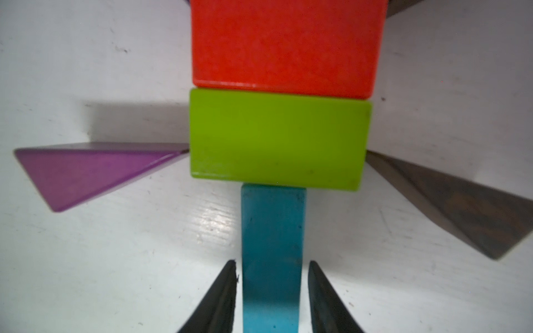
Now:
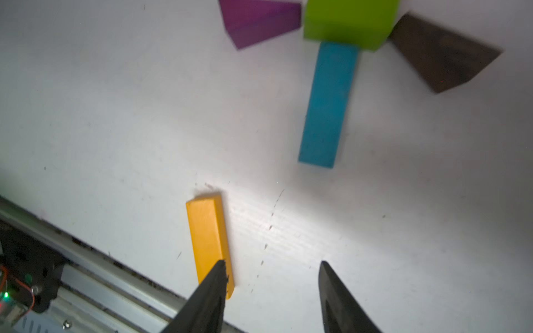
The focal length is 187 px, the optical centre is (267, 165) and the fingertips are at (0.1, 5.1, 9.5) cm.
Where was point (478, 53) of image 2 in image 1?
[511, 218]
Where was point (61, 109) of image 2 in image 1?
out of view
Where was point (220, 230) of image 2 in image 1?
out of view
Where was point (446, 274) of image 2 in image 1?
out of view
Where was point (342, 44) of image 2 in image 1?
[278, 189]
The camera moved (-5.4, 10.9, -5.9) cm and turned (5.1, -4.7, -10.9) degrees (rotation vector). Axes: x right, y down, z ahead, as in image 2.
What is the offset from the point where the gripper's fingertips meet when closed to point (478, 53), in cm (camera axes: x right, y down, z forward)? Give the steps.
Match in image 1: (511, 218)
Lens distortion: small
Without the rotation = (511, 218) rotated by (-5.1, 4.7, 10.9) degrees = (551, 300)
Disparity in y = 300 − 53 = 247 px
Pixels from centre = 300 − 165 = 135 px
Depth = (focal length × move down − pixels from centre × move ahead) ÷ disparity = (187 × 10.9 − 135 × (-5.9)) ÷ 247 = (2038.3 − (-796.5)) ÷ 247 = 2834.8 ÷ 247 = 11.5 cm
Right of the camera ≈ 13.0 cm
Down from the camera ≈ -6.4 cm
Offset = (right, down, depth) − fingertips = (13.0, -6.4, 11.5) − (0.1, 5.1, 9.5) = (12.9, -11.5, 2.0) cm
Would closing now pinch that exact spot? no
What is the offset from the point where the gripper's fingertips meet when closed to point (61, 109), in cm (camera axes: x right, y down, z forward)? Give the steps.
Match in image 1: out of view, so can't triangulate
Depth by eye ≈ 20.1 cm
Right of the camera ≈ -22.3 cm
Down from the camera ≈ -5.6 cm
Offset = (right, down, depth) − fingertips = (-22.3, -5.6, 20.1) − (0.1, 5.1, 9.5) = (-22.4, -10.7, 10.6) cm
Would closing now pinch that exact spot? no
